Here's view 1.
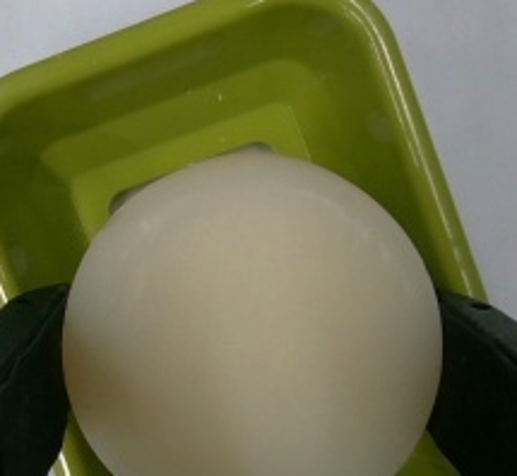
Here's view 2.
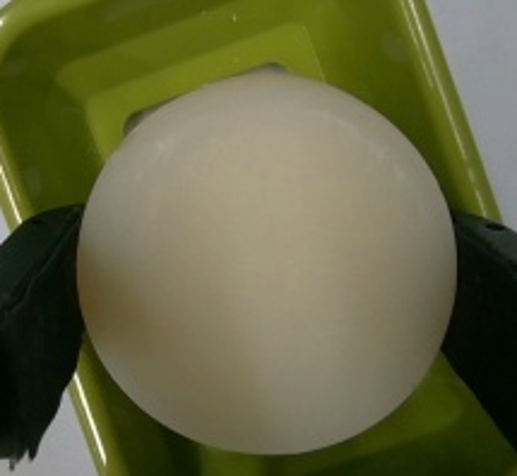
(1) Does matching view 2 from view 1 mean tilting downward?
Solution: yes
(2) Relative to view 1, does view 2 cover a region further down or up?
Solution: down
